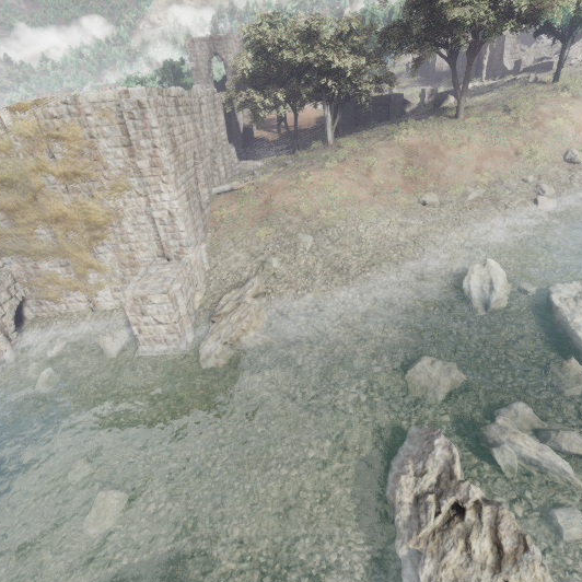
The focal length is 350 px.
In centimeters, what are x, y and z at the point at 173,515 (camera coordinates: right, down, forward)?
(-339, 648, 971)

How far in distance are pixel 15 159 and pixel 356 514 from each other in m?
18.6

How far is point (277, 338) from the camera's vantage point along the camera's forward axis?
14.9m

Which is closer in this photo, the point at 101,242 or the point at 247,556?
the point at 247,556

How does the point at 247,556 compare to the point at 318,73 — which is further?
the point at 318,73

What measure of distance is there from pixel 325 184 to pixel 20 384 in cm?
1951

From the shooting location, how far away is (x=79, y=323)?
1785 cm

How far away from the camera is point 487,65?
45.4 metres

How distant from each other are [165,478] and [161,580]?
278cm

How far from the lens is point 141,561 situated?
28.9 feet

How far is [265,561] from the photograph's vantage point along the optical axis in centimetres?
834

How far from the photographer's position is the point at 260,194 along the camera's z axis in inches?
882

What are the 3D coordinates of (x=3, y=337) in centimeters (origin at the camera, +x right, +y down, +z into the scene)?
(-1376, 224, 1629)

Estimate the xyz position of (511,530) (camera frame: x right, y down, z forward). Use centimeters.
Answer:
(423, 461, 666)

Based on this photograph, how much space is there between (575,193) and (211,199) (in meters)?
22.3

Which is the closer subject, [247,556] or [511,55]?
[247,556]

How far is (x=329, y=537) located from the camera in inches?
337

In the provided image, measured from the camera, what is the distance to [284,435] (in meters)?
11.2

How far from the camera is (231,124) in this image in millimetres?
40877

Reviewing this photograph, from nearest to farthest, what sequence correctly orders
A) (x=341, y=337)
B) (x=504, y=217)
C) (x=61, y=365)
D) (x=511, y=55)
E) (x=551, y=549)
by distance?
(x=551, y=549) < (x=341, y=337) < (x=61, y=365) < (x=504, y=217) < (x=511, y=55)

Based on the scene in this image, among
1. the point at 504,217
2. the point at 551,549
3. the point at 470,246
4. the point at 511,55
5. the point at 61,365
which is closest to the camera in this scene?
the point at 551,549

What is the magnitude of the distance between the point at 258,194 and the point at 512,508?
64.0 ft

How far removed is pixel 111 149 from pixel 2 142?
4397mm
